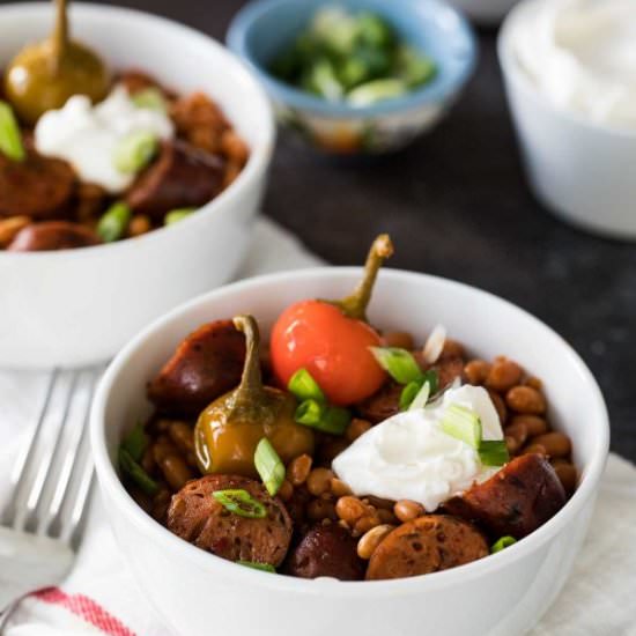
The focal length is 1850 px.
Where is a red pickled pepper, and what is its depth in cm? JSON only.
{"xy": [333, 339], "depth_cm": 50.7}
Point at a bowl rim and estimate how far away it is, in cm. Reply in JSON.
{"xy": [330, 583], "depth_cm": 43.7}
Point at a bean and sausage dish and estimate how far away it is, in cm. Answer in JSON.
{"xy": [345, 446], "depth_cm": 50.1}
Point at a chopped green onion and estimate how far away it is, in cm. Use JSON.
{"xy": [270, 466], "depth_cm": 47.9}
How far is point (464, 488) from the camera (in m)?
0.477
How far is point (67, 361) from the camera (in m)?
0.577
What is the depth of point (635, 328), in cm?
63.6
